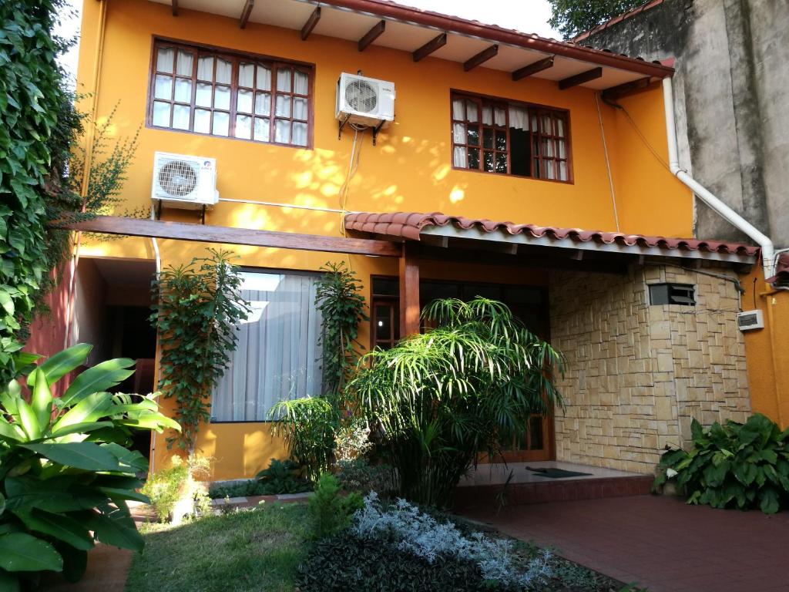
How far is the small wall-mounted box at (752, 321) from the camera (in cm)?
770.1
